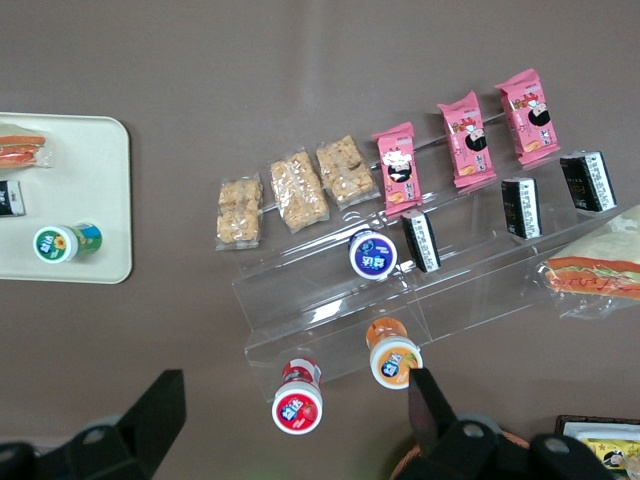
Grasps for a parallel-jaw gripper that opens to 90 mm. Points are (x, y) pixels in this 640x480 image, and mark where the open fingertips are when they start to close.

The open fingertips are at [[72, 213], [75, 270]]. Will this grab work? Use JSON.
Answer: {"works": true}

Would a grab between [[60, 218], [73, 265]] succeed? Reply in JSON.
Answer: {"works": true}

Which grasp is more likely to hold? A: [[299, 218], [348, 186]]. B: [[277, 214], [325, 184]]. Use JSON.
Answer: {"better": "B", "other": "finger_hits_object"}

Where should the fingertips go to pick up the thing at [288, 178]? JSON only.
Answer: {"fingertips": [[271, 203], [325, 180]]}

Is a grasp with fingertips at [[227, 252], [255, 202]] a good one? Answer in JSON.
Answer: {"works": false, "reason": "slips"}

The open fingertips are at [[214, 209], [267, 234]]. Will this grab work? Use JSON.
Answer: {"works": true}

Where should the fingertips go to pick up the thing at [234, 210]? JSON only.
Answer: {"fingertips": [[214, 212], [267, 212]]}

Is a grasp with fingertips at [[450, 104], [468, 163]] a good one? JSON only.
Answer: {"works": false, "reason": "finger_hits_object"}

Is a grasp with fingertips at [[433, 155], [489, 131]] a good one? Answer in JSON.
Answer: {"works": true}

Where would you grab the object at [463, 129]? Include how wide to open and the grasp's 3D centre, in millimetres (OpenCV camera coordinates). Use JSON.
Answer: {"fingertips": [[436, 157], [487, 136]], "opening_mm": 80, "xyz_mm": [203, -139, 568]}

